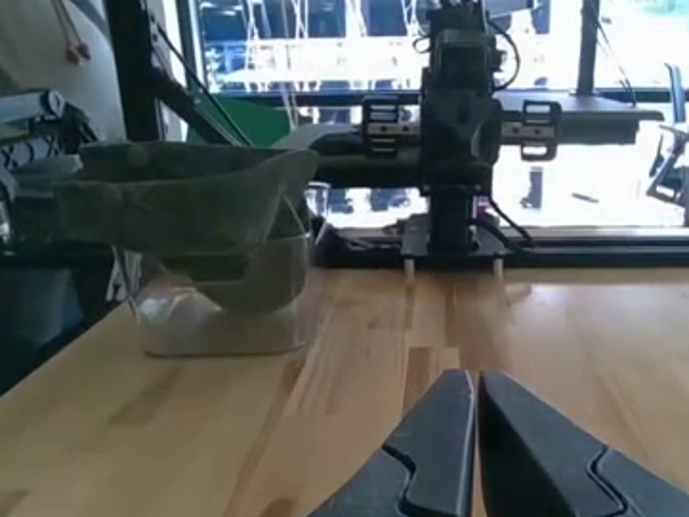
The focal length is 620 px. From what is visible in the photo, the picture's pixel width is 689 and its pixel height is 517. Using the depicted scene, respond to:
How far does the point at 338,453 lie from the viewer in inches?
16.41

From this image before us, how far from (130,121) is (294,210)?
34.4 cm

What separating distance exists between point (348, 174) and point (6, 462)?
17.43 inches

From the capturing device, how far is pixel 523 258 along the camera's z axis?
768mm

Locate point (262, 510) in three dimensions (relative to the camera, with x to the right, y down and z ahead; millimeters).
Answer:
(-48, 149, 368)

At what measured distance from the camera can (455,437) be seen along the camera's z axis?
0.07m

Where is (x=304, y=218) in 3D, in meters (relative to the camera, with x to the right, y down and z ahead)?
(-0.033, -0.035, 0.555)

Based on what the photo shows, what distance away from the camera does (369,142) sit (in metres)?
0.61

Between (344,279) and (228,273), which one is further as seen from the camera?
(344,279)

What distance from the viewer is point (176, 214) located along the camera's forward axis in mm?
471

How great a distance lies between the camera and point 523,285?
68.9cm

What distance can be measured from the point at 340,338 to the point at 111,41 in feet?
1.45

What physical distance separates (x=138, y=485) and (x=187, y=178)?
0.23 metres

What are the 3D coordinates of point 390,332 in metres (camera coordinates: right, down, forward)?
(0.045, 0.071, 0.590)

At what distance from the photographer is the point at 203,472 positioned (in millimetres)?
409

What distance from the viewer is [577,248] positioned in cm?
78.0

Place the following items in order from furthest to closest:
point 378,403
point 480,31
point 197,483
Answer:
1. point 480,31
2. point 378,403
3. point 197,483

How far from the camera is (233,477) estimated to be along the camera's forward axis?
0.40 meters

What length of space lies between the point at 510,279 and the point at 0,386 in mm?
514

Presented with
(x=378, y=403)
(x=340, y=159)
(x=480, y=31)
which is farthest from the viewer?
(x=340, y=159)

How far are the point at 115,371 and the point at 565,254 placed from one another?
0.53 m

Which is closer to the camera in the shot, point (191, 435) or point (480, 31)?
point (191, 435)

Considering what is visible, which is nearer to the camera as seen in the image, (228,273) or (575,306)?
(228,273)
